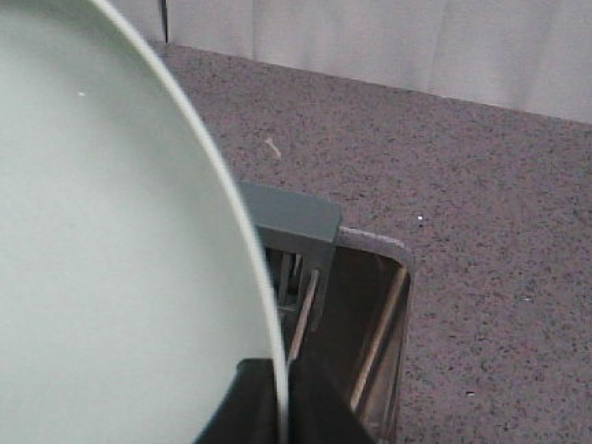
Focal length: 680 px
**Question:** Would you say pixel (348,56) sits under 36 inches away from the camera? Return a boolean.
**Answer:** true

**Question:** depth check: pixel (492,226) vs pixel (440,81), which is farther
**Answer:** pixel (440,81)

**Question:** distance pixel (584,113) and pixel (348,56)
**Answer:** 7.1 inches

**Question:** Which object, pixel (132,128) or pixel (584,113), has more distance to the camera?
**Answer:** pixel (584,113)

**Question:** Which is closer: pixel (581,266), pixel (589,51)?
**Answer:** pixel (581,266)

